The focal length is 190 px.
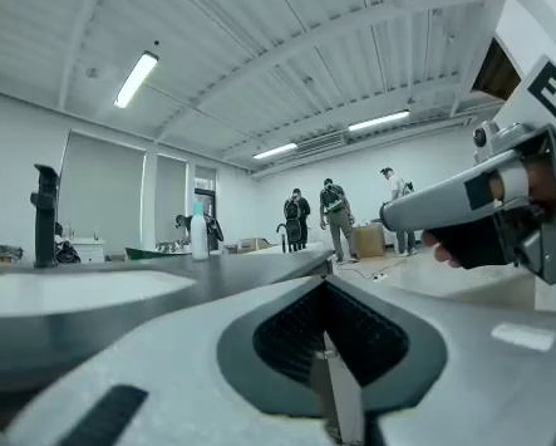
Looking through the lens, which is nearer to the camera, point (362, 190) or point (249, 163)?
point (362, 190)

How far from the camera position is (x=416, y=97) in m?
2.20

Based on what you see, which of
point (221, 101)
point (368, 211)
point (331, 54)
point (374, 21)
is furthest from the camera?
point (368, 211)

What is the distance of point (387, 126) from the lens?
11.839 feet

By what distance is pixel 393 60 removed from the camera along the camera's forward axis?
1.73m

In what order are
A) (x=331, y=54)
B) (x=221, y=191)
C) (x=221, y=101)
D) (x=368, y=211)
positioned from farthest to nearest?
(x=221, y=191)
(x=368, y=211)
(x=221, y=101)
(x=331, y=54)

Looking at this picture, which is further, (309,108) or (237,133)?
(237,133)

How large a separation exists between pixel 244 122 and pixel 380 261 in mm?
3736

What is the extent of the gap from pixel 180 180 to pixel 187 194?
1.193 feet

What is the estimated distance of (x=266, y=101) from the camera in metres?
2.83

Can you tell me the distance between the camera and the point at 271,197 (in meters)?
5.77

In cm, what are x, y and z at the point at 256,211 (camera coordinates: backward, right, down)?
(-614.2, -68.5, -35.2)

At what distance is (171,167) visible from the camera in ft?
13.36

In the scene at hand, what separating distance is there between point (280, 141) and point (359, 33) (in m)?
3.13

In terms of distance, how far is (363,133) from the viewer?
4053mm

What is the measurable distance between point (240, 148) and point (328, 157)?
7.584 feet

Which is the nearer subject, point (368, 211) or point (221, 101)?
point (221, 101)

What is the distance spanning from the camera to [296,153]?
185.66 inches

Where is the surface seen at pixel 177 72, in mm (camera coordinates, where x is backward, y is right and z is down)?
(-2001, -1480, -1932)

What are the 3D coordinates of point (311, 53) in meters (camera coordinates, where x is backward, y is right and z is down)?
(-1.800, 0.345, -2.154)

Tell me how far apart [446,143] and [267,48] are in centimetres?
433.0

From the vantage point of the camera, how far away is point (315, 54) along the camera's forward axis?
181.5 centimetres

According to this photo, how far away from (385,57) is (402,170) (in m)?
2.75
